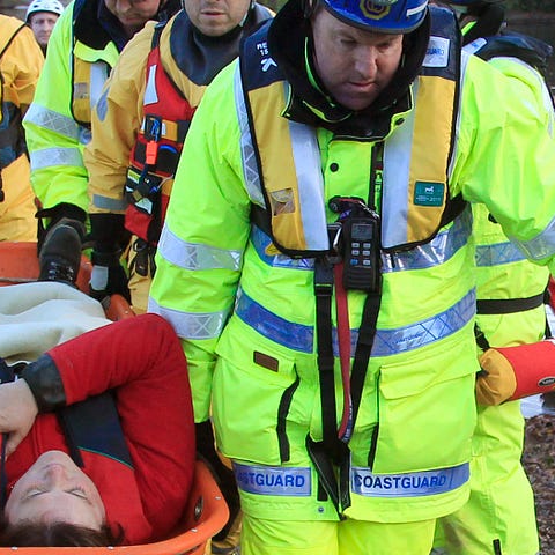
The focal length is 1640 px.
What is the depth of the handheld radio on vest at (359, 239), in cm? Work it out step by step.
Opposite edges: (353, 197), (362, 291)
Real size ≈ 17.8 cm
Apparent size = √((362 − 353)² + (291 − 197)²) = 94 px
Distance from the camera = focal length × real size / apparent size = 1640 × 17.8 / 94 = 310.6 cm
